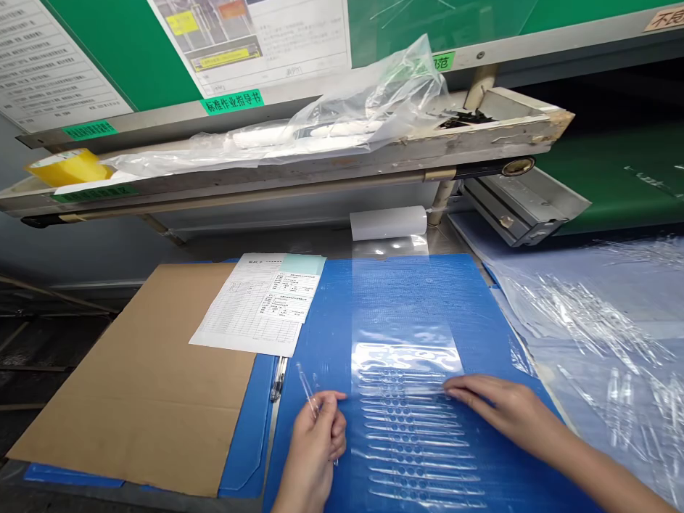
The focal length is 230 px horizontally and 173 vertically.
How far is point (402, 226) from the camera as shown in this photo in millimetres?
526

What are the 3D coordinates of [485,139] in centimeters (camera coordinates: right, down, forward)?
(14.6, -16.0, 25.6)

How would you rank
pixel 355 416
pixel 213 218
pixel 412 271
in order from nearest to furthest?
pixel 355 416 → pixel 412 271 → pixel 213 218

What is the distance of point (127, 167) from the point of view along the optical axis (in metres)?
0.226

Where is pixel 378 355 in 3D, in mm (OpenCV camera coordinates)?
(57, 213, 374)

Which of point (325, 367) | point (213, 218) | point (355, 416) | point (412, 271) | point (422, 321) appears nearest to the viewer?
point (355, 416)

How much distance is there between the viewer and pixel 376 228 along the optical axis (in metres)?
0.523

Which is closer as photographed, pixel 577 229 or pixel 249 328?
pixel 249 328

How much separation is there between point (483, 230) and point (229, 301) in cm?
61.4

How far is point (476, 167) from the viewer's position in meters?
0.291

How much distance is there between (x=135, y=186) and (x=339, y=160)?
0.920ft

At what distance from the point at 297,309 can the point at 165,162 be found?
0.367 m

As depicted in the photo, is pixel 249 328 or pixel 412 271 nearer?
pixel 249 328

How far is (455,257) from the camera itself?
20.32 inches

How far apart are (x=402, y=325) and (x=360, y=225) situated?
0.282 metres

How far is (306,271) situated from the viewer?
1.711ft

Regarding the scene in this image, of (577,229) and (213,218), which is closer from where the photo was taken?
(577,229)

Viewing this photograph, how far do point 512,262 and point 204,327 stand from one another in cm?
64.1

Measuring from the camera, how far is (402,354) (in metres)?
0.374

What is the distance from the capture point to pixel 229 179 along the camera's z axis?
284 mm

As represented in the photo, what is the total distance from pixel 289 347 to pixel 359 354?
0.122m

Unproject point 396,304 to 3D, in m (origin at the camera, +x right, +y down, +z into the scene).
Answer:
(0.100, 0.120, 0.444)

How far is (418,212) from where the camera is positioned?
526 millimetres
